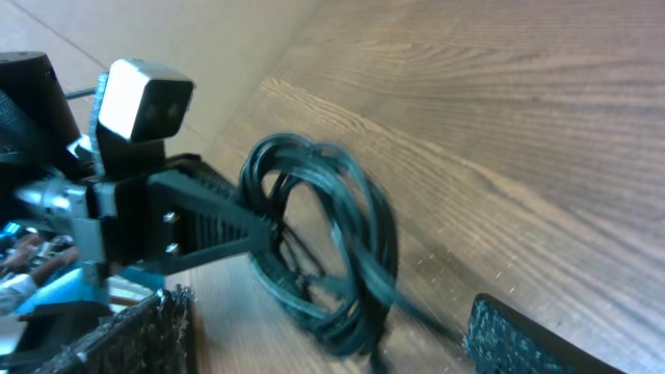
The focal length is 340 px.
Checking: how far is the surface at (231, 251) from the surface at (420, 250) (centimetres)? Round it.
15
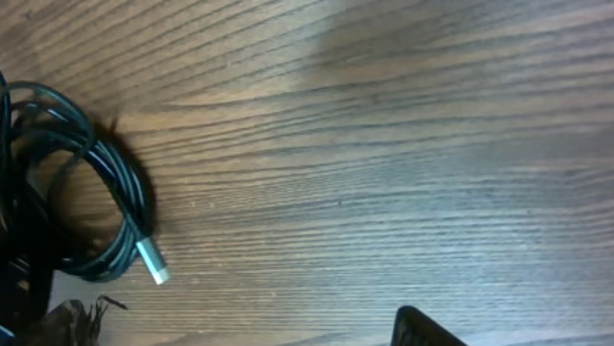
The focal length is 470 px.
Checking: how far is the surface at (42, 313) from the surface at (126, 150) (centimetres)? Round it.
11
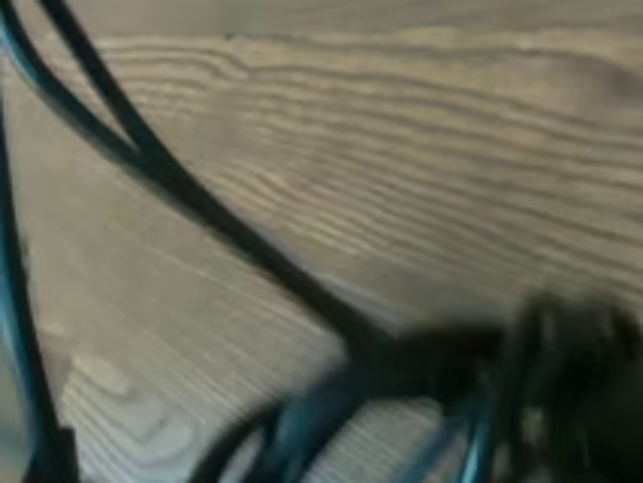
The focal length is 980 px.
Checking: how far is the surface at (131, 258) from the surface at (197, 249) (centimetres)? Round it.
7
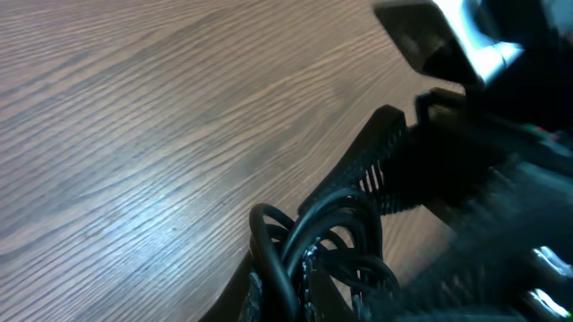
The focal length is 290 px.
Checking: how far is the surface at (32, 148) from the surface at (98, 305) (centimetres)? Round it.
13
